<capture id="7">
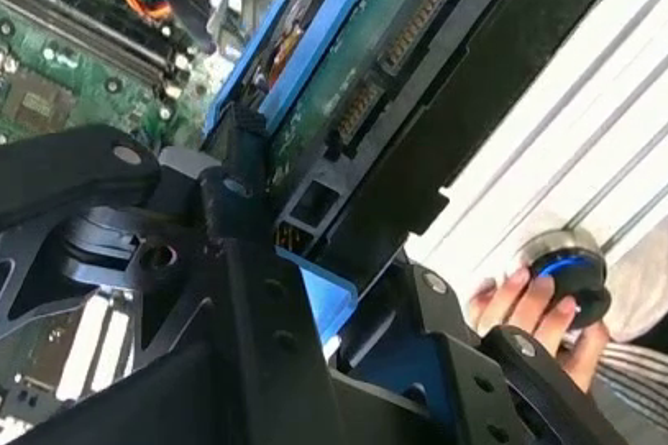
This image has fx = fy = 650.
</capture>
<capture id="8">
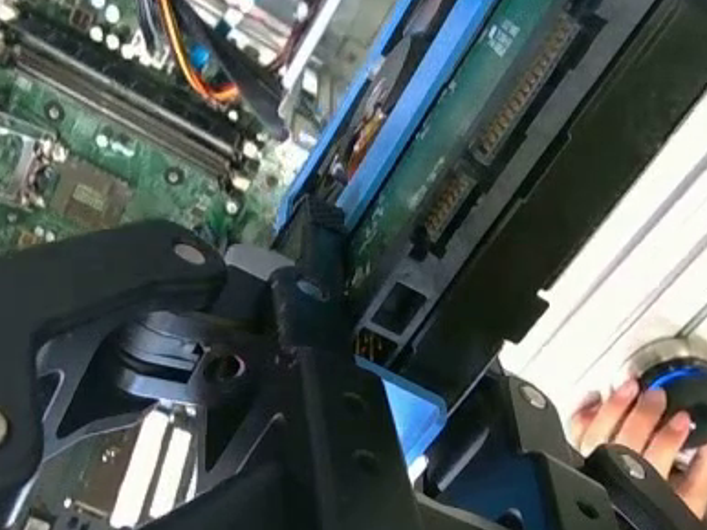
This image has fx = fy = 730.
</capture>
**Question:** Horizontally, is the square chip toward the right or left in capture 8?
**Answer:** Left

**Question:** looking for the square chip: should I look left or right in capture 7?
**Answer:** Left

